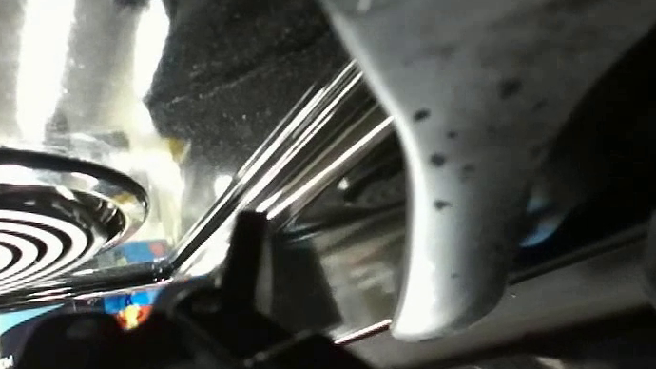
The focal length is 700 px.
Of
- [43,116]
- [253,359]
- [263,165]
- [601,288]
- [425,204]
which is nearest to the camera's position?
[253,359]

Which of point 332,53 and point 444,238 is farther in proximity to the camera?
point 332,53

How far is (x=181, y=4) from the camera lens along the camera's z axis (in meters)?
0.20

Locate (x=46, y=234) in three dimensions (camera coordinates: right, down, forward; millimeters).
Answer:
(-137, 24, 341)

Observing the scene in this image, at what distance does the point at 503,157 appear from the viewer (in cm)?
12.9

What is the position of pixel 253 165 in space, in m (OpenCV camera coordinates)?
(-0.038, -0.010, 0.359)

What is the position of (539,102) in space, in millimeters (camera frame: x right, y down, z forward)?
(36, -14, 117)

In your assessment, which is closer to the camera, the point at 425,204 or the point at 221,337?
the point at 221,337

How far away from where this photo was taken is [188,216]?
426mm

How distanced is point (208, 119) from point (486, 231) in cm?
16.7

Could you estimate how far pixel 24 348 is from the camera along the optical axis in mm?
105

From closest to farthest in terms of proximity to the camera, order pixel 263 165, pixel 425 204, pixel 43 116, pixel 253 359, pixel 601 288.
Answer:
pixel 253 359, pixel 425 204, pixel 601 288, pixel 43 116, pixel 263 165

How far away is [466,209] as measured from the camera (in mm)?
143

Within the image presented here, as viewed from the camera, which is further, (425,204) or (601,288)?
(601,288)

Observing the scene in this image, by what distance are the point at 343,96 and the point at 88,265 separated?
0.856 feet

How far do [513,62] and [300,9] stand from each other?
0.420 ft

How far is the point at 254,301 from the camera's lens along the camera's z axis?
0.410 feet

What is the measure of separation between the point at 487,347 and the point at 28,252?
23.9cm

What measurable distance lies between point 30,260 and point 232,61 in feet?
0.66

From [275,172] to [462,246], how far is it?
0.21m

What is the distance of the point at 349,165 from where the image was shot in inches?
12.45

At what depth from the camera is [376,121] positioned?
0.28 metres

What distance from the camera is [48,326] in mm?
108
